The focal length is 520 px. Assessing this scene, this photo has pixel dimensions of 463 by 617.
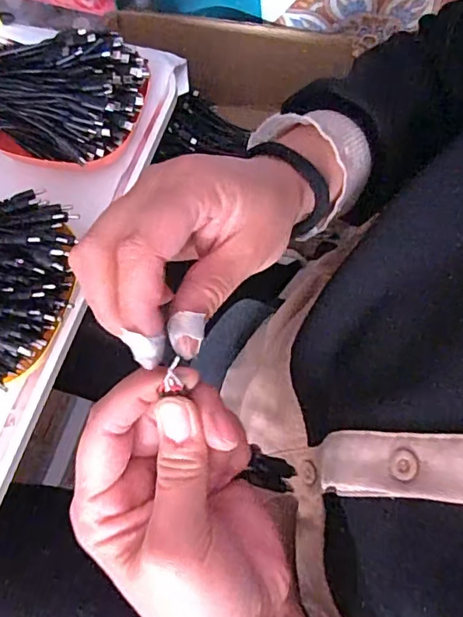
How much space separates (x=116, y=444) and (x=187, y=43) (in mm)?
717

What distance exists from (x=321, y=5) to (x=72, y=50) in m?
0.427

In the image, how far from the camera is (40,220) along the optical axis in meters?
0.364

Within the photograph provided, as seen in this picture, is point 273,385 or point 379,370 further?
point 273,385

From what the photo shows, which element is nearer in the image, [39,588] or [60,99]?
[60,99]

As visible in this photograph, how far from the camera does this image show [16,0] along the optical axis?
88.8 centimetres

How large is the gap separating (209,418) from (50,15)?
970 millimetres

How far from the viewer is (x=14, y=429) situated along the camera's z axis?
1.192 feet

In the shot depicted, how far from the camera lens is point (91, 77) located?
1.245ft

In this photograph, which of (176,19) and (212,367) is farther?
(176,19)

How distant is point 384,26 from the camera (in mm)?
678

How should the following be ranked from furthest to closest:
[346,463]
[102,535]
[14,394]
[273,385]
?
[14,394] → [273,385] → [346,463] → [102,535]

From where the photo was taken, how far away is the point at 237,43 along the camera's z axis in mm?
745

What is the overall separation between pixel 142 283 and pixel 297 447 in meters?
0.162

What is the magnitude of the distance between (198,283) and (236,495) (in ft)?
0.336

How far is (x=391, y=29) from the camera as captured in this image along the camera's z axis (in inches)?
26.93

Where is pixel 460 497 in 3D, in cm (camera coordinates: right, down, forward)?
(8.2, 6.7, 20.9)

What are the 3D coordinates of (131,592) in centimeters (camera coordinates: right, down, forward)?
(-4.0, 10.8, 21.6)

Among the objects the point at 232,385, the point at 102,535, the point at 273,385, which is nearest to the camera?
the point at 102,535

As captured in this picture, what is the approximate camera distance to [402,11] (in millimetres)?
651

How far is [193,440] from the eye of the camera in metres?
0.216

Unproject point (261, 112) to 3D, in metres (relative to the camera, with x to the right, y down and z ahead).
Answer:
(0.052, -0.351, 0.881)

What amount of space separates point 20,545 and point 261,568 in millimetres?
271
